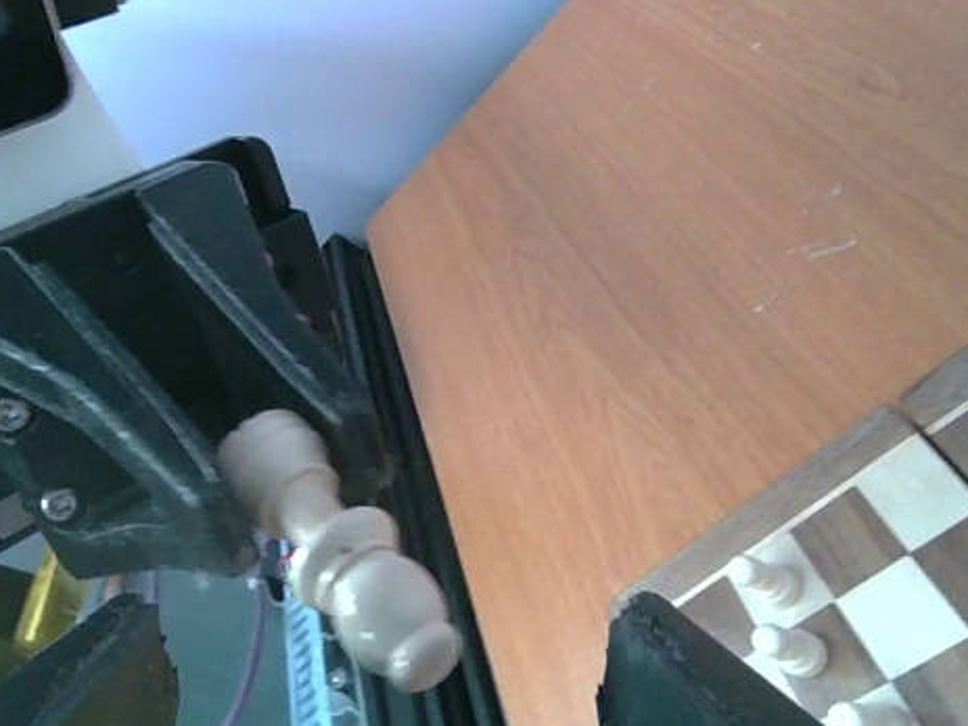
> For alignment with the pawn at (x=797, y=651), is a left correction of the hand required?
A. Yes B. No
B
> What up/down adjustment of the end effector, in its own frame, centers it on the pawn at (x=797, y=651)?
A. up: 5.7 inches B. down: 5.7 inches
B
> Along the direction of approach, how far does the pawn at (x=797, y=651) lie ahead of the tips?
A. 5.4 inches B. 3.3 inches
A
